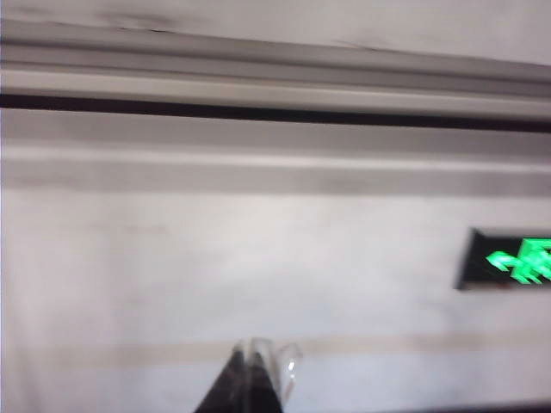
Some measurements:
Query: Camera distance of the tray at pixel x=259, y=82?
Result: The depth is 350 mm.
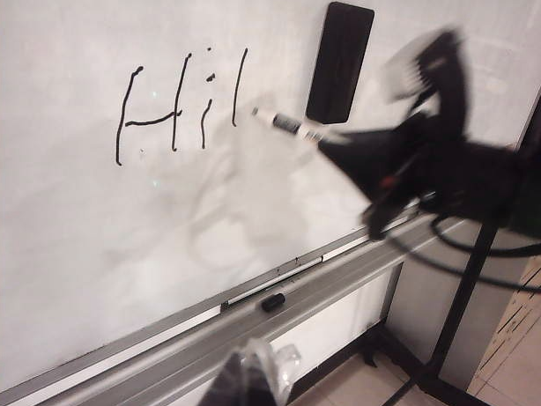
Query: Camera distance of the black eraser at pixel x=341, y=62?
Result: The depth is 433 mm.
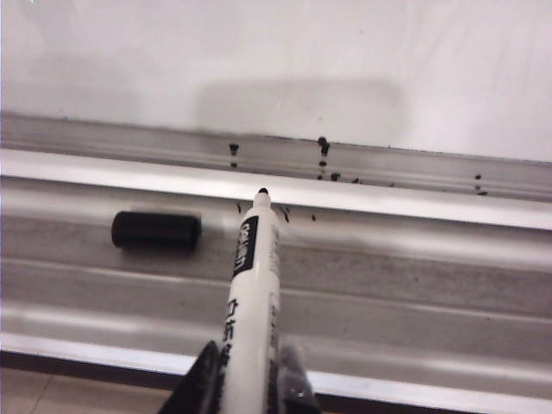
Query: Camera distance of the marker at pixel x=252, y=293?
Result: The depth is 109 mm.
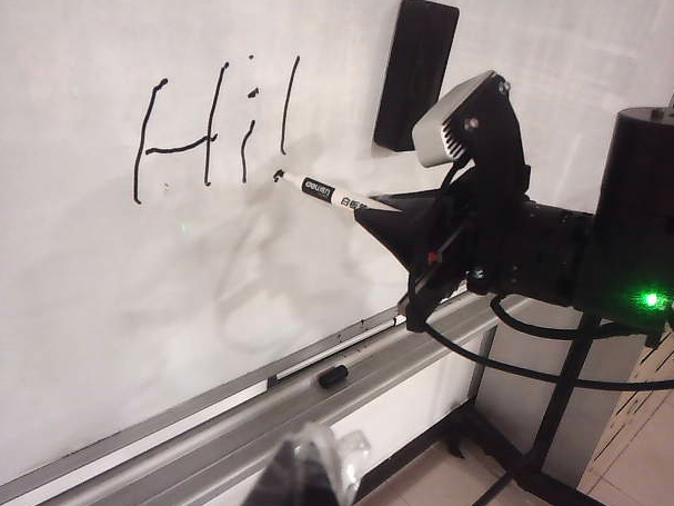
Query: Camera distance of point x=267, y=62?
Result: The depth is 356 mm.
